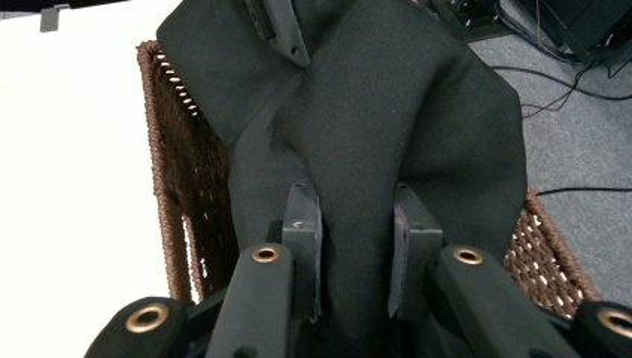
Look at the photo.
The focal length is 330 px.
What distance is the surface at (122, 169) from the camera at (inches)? 14.4
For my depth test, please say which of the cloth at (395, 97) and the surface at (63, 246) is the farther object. surface at (63, 246)
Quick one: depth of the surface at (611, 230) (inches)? 41.2
